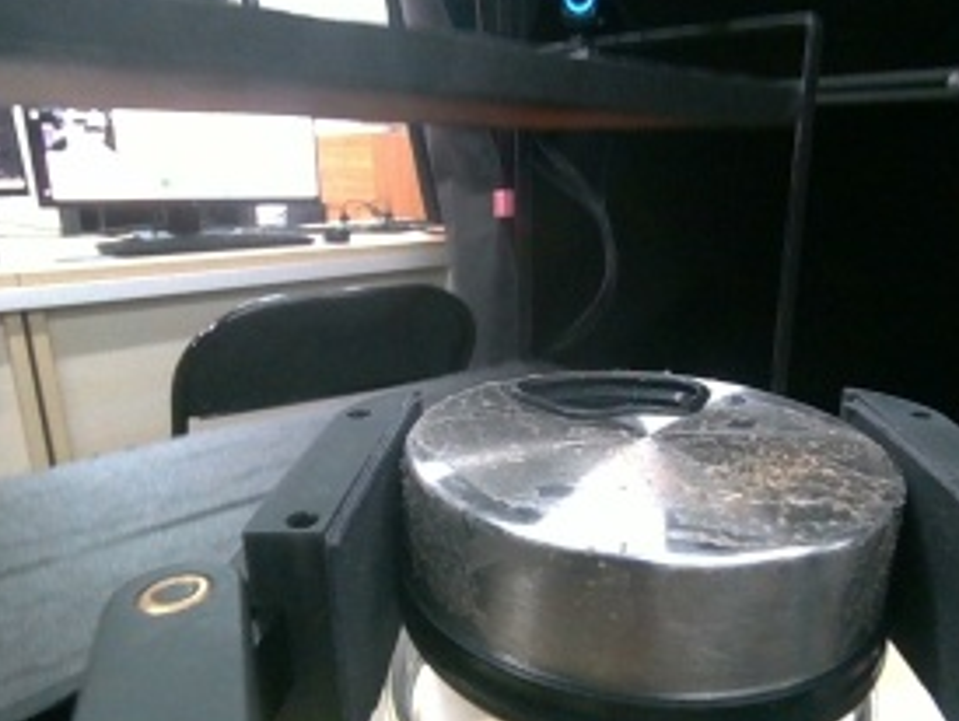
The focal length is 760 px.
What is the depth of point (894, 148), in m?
1.17
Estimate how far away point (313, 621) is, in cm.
7.3
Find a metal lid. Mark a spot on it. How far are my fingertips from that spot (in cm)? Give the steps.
Where the fingertips would meet: pixel (621, 446), depth ≈ 11.4 cm
Metal lid: pixel (656, 512), depth ≈ 7.4 cm
Forward = object depth - fingertip depth = 7.4 - 11.4 = -4.0 cm
Right of the fingertips ≈ 0.0 cm
Down from the fingertips ≈ 0.4 cm
Straight-line distance = √(forward² + right² + down²) = √((-4.0)² + 0.0² + 0.4²) = 4.0 cm
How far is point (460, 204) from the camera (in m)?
1.68
